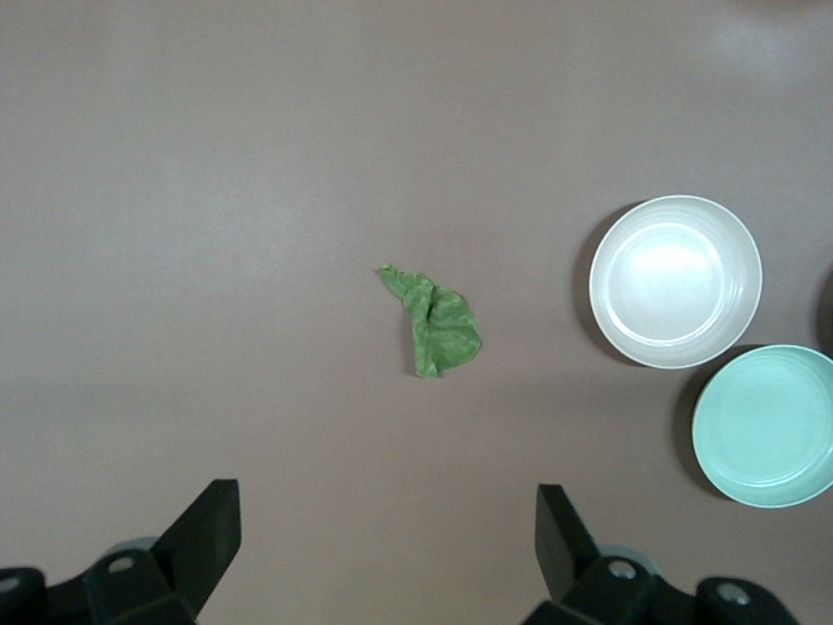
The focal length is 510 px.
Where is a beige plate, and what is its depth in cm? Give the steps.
Location: (676, 280)
Endpoints: (588, 282), (762, 282)
Apparent span = 762 - 588 = 174 px
Actual span ≈ 19.9 cm
Distance from the camera = focal length × actual span / apparent span = 510 × 19.9 / 174 = 58.3 cm
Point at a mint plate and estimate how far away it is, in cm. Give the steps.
Location: (764, 425)
Endpoints: (762, 347), (762, 507)
Apparent span = 507 - 347 = 160 px
Actual span ≈ 19.7 cm
Distance from the camera = focal length × actual span / apparent span = 510 × 19.7 / 160 = 62.8 cm
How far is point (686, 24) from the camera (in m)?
0.568
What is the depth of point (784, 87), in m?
0.575
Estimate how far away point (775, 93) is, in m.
0.576
